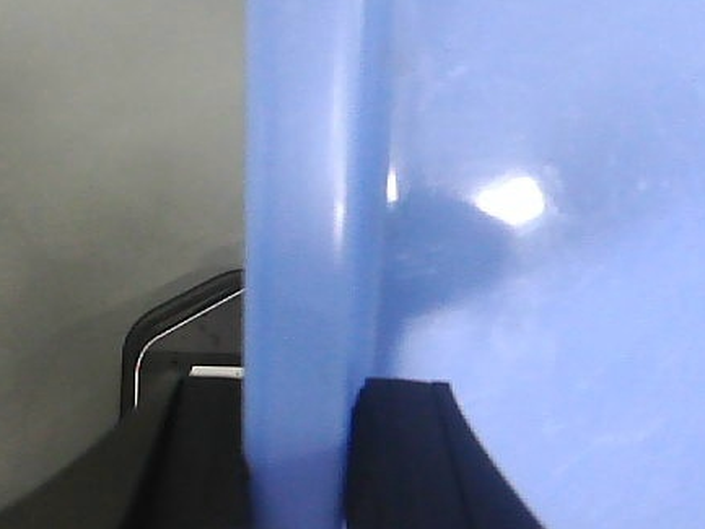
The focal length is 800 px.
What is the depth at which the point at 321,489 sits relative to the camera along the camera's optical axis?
0.10 meters

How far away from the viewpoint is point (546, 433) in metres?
0.16

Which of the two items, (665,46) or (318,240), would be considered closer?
(318,240)

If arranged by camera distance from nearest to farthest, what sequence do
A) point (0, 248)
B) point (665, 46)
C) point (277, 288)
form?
1. point (277, 288)
2. point (665, 46)
3. point (0, 248)

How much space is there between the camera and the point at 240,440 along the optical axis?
0.315ft

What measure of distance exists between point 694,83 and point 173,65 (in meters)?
0.96

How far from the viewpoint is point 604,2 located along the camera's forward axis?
13.7cm

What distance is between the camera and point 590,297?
0.500ft

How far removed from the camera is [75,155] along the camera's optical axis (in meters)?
0.95

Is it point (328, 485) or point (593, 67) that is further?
point (593, 67)

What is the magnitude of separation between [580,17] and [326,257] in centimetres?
7.0

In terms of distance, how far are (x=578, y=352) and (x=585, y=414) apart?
14 millimetres

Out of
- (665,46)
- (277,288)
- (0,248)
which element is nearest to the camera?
(277,288)

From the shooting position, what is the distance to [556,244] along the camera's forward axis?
0.15 meters

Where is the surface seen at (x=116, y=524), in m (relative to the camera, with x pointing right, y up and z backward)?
(-0.022, -0.024, -0.073)

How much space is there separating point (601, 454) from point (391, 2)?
9.6cm

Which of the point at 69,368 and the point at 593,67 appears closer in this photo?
the point at 593,67

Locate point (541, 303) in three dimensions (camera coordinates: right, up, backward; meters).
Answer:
(0.035, -0.007, -0.153)

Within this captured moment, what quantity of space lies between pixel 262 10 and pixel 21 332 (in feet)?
3.12

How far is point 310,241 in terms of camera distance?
96 millimetres

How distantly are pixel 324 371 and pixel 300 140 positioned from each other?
0.03m

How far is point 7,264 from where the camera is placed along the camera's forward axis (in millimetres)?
945

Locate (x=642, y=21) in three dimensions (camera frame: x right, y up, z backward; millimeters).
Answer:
(47, 40, -137)
